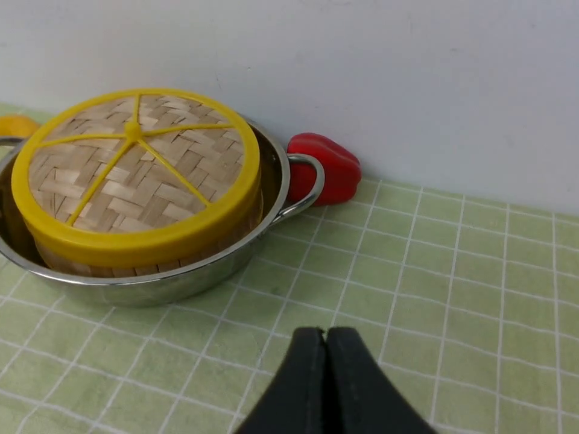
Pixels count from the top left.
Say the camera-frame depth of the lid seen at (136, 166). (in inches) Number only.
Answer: 19.0
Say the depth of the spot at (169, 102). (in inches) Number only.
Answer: 22.1
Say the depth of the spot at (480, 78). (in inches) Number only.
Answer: 20.8
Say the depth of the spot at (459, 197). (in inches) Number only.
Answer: 24.2
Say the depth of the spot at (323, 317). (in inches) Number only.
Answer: 19.3
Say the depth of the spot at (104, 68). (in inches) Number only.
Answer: 26.0
